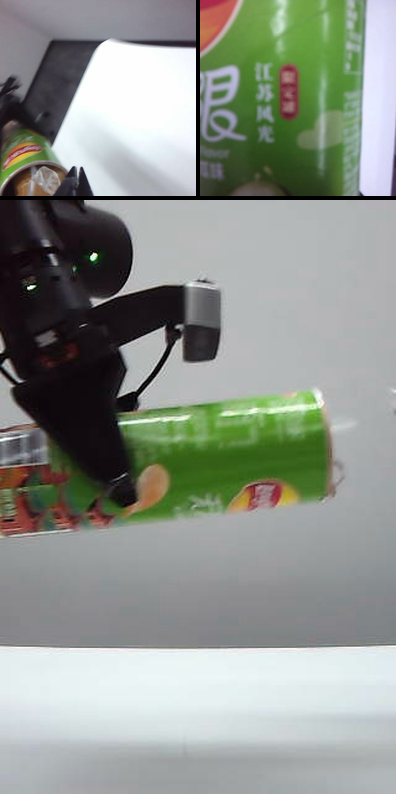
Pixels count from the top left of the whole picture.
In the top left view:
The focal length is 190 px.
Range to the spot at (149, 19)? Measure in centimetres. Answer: 105.3 cm
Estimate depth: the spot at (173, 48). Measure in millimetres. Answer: 391 mm
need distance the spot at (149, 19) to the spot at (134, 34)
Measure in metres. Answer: 0.288 m
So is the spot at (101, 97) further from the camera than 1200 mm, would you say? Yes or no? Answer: no
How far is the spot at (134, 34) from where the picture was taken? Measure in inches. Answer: 52.7 in
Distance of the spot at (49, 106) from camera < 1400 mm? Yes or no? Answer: no
